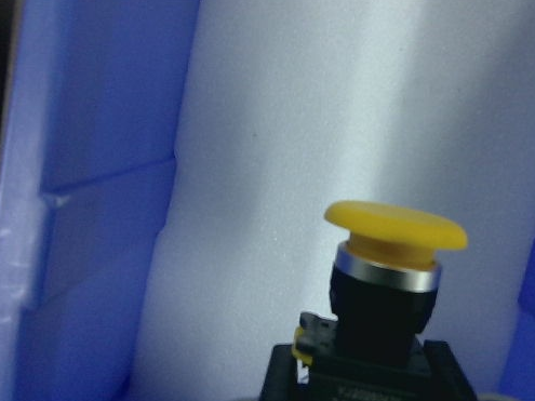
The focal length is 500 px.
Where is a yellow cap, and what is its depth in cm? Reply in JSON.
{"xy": [390, 235], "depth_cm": 12.8}
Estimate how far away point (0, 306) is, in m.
0.124
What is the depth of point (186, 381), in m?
0.243
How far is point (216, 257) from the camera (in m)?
0.234
